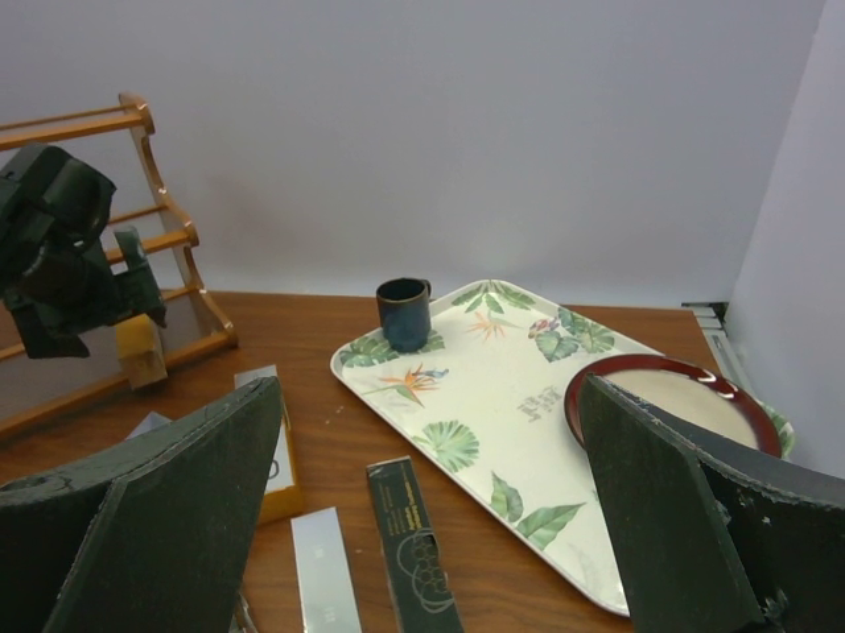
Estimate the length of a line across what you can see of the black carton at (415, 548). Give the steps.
True size ≈ 4.1 cm
Endpoints: (385, 558), (437, 542)
Size in the image = √((437 − 385)² + (558 − 542)²) = 54 px
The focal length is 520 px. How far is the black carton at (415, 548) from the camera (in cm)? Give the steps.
Distance = focal length × true size ÷ size in the image = 520 × 4.1 ÷ 54 = 39.5 cm
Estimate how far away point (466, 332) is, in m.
0.70
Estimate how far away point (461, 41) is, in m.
0.62
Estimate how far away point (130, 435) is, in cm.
57.2
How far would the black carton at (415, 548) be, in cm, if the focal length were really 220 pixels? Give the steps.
Distance = focal length × true size ÷ size in the image = 220 × 4.1 ÷ 54 = 16.7 cm
